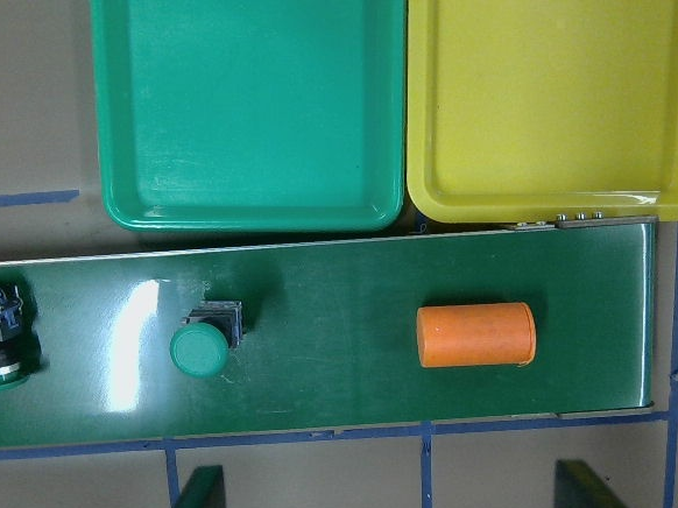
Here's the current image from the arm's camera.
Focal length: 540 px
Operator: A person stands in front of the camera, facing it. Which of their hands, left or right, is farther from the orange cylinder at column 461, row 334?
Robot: Right
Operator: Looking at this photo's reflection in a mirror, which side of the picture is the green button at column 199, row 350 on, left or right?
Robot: Right
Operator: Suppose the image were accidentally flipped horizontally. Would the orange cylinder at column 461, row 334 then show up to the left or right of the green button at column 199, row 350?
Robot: Left
